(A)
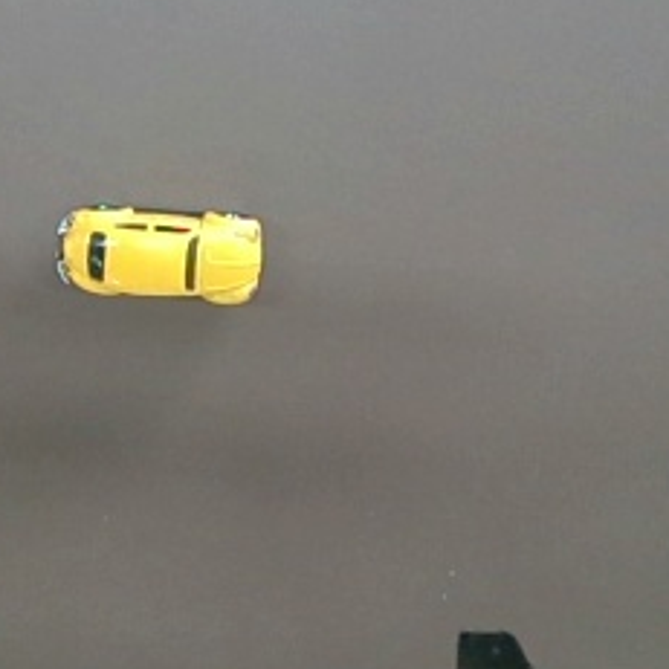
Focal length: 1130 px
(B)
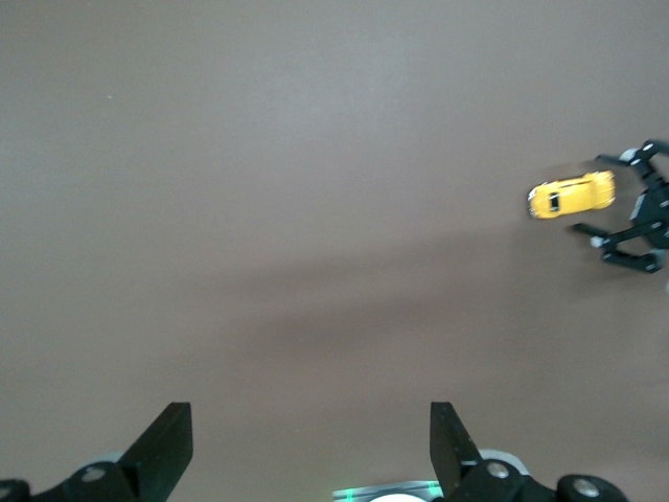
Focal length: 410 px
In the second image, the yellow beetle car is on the right.
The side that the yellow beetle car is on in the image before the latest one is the left.
